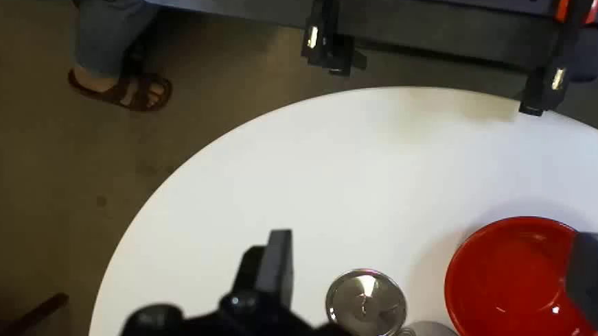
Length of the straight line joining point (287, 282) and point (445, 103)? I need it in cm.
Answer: From point (287, 282) to point (445, 103) it is 45 centimetres.
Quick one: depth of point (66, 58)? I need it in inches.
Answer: Point (66, 58) lies at roughly 64 inches from the camera.
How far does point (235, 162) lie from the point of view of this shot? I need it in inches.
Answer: Point (235, 162) sits 25 inches from the camera.
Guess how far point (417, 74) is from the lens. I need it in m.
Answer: From where the picture was taken, point (417, 74) is about 1.21 metres away.
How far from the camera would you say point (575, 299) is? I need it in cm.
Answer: The range from the camera to point (575, 299) is 15 centimetres.
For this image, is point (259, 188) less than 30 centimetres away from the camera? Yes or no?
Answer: No.
